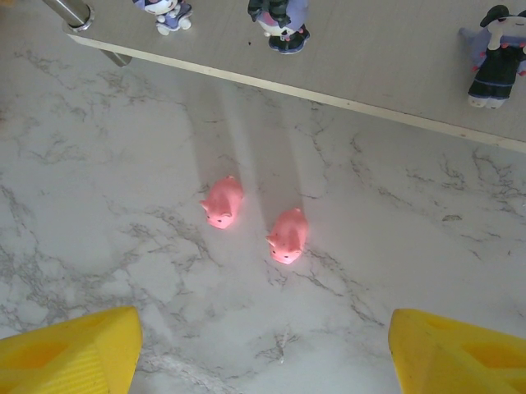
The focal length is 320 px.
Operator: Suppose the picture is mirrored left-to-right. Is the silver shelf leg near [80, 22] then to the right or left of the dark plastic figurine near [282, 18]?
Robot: right
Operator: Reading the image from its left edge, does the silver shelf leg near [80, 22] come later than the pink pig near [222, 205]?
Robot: no
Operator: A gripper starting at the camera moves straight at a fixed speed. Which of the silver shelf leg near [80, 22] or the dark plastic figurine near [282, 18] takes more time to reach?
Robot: the silver shelf leg
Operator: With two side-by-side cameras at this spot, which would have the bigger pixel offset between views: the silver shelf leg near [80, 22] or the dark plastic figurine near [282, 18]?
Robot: the dark plastic figurine
